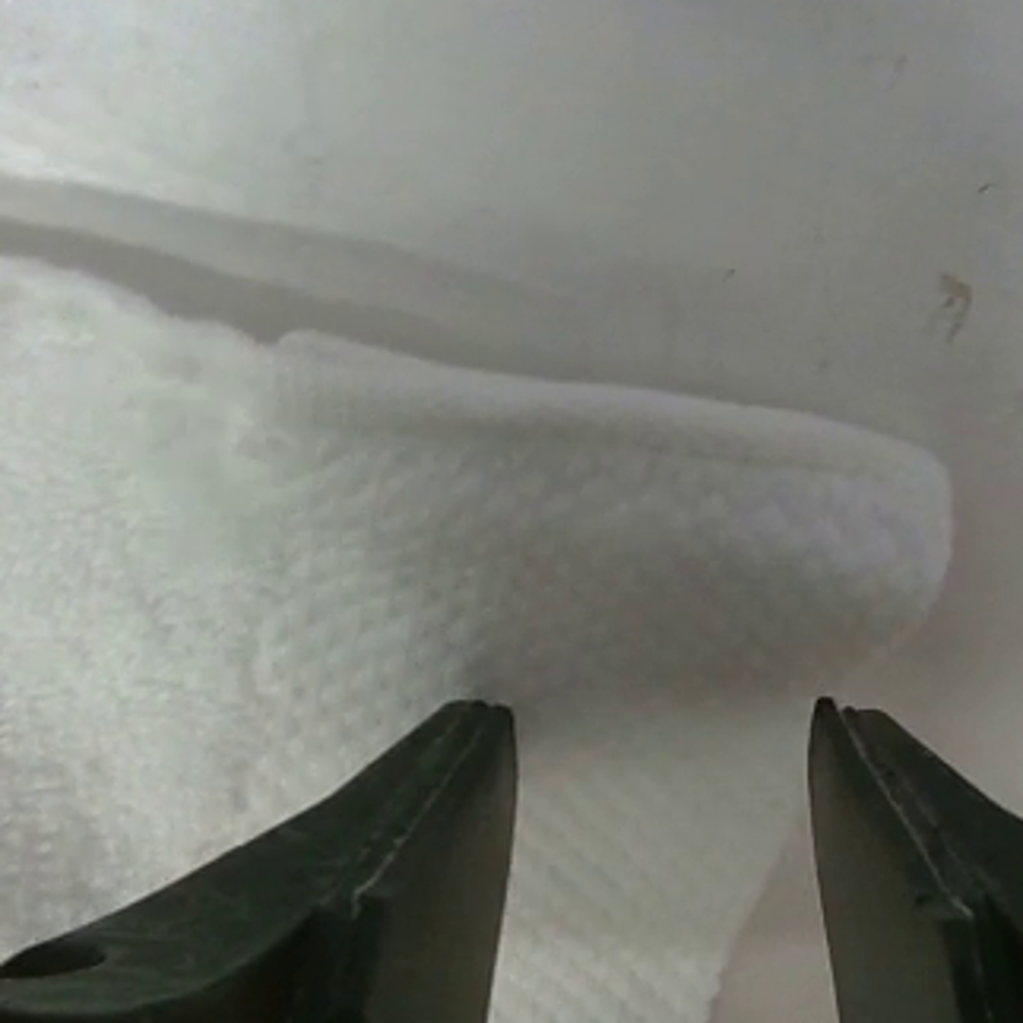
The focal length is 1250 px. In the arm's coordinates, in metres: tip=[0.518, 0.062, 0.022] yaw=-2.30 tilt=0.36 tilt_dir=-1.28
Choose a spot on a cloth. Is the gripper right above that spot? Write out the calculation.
Cloth: at (55, 578)
Spot straight below the gripper: (633, 687)
Gap right in the picture ≈ -0.063 m
Gap up in the picture ≈ 0.022 m
Picture right, in the arm's axes = (cos(yaw), sin(yaw)) = (cos(-2.30), sin(-2.30)) = (-0.666, -0.746)
Picture up, in the arm's axes = (-sin(yaw), cos(yaw)) = (0.746, -0.666)
Move = gap right × picture right + gap up × picture up = -0.063 × (-0.666, -0.746) + 0.022 × (0.746, -0.666) = (0.058, 0.032) m
New position = tip + move = (0.518, 0.062) + (0.058, 0.032) = (0.576, 0.094) m
Distance to move = √(0.058² + 0.032²) = 0.066 m
Lined up (within 0.02 m)? 0.066 ≥ 0.02, so no
